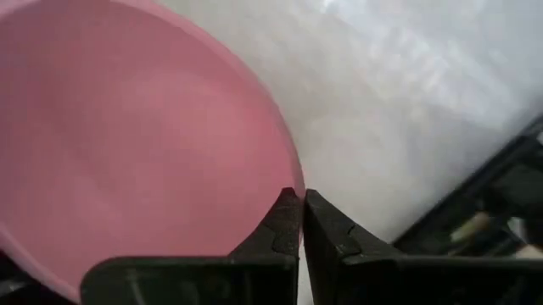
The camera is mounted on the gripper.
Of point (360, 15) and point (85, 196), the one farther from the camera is point (360, 15).
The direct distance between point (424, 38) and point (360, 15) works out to 5 centimetres.
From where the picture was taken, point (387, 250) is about 6 centimetres away.
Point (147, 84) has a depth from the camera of 13 centimetres.
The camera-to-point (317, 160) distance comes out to 25 centimetres.
